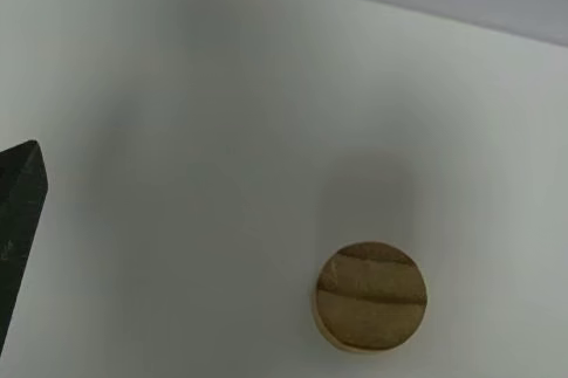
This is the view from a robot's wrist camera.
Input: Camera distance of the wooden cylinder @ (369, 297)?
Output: approximately 237 mm
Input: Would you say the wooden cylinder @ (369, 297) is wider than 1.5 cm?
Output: yes
